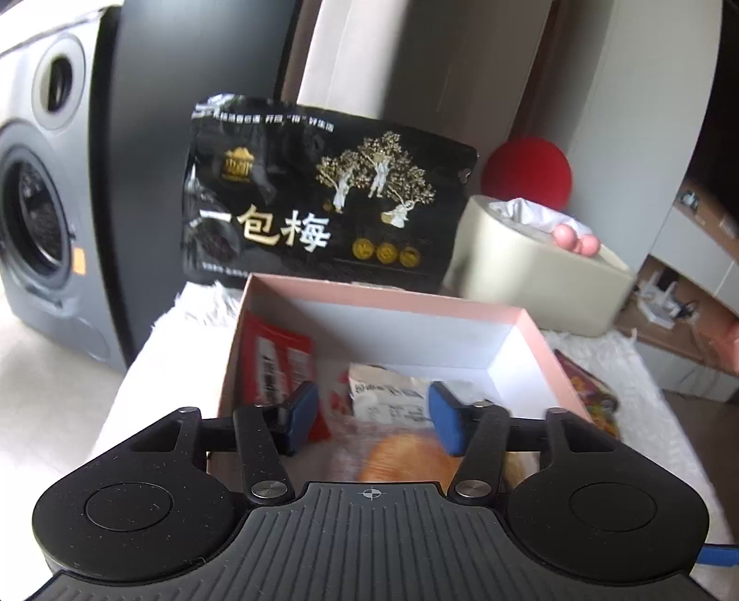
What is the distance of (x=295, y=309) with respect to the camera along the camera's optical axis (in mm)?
216

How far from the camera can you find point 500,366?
261 millimetres

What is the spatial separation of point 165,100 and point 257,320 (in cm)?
42.0

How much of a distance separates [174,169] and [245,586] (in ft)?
1.812

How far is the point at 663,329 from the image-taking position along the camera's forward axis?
1.194 metres

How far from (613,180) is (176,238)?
43.03 inches

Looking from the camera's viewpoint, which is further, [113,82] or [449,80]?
[449,80]

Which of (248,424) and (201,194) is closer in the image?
(248,424)

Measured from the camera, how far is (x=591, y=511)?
0.047 metres

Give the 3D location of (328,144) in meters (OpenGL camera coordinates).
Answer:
(-0.033, 0.124, -0.246)

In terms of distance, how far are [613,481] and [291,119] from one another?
10.81 inches

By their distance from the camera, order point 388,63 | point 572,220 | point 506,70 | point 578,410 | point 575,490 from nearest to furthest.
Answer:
point 575,490 < point 578,410 < point 388,63 < point 572,220 < point 506,70

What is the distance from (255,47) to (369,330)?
0.371 m

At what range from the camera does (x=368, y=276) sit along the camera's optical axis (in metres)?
0.292

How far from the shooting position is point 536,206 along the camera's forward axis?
349 mm

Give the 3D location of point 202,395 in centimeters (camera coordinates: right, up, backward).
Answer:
(-10.8, -5.8, -20.0)

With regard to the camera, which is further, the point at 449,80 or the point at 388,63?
the point at 449,80

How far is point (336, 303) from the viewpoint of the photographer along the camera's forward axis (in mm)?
218

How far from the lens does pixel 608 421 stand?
23.8cm

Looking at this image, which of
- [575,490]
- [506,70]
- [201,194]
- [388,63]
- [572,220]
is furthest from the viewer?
[506,70]

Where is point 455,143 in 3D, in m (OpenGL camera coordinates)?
(0.069, 0.132, -0.253)

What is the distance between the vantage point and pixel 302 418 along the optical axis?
0.110 meters

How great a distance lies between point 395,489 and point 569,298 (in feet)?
1.125
